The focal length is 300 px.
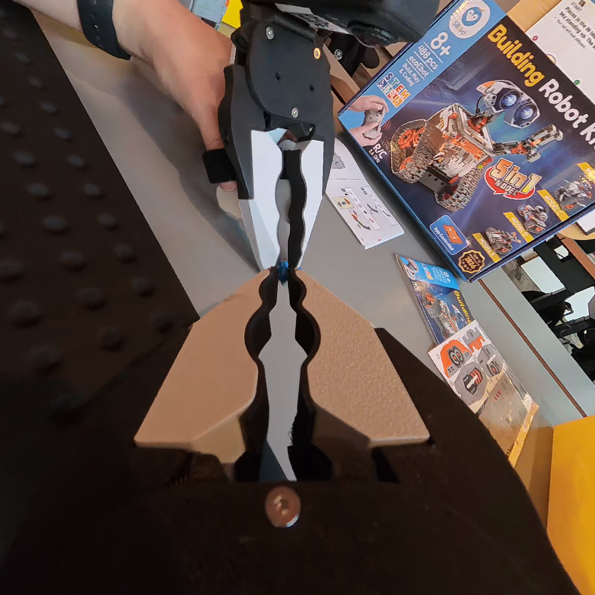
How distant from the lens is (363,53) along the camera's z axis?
94.14 inches

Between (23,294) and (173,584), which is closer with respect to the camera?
(173,584)

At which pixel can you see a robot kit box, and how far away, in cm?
(492,139), 39.9 cm

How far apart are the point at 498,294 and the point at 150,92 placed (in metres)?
0.589

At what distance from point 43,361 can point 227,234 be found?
0.492ft

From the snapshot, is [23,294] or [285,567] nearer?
[285,567]

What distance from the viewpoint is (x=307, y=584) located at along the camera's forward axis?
1.66 inches

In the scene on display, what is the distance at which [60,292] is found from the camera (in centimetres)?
13.1

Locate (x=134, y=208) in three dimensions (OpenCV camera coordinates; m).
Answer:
(-0.098, -0.053, 0.178)

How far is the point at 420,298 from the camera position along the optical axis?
0.363m

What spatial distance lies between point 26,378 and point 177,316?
64 mm

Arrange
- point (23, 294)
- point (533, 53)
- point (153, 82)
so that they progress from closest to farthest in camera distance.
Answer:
point (23, 294), point (153, 82), point (533, 53)

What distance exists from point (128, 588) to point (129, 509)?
0.011 meters

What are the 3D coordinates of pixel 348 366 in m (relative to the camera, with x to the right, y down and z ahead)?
(0.014, 0.019, 0.082)

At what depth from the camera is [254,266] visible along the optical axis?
237 mm

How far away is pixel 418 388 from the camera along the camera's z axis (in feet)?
0.251

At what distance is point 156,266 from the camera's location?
0.542ft

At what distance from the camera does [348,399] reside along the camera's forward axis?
73mm
